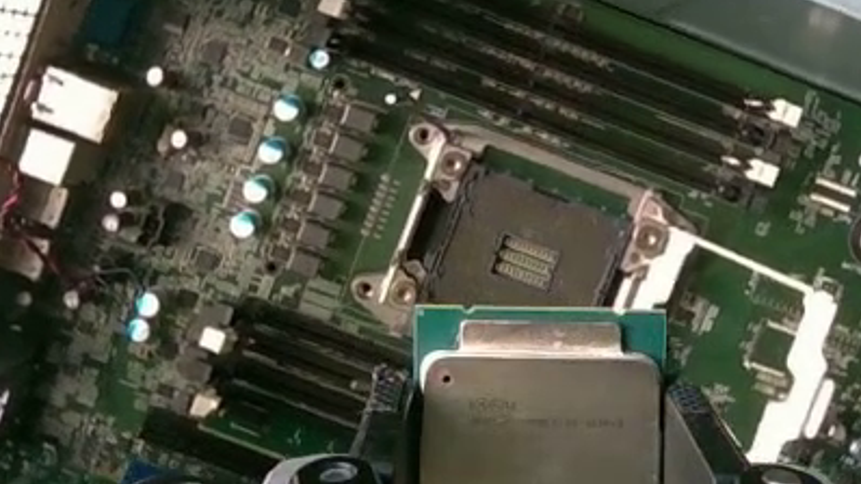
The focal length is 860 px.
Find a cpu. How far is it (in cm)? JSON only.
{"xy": [537, 444], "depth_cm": 14.9}
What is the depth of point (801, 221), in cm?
29.5
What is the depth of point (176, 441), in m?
0.288
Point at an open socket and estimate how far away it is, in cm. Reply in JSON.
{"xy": [526, 240], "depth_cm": 29.1}
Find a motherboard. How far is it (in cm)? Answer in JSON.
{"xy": [215, 132], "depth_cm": 29.0}
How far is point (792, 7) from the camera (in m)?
0.199
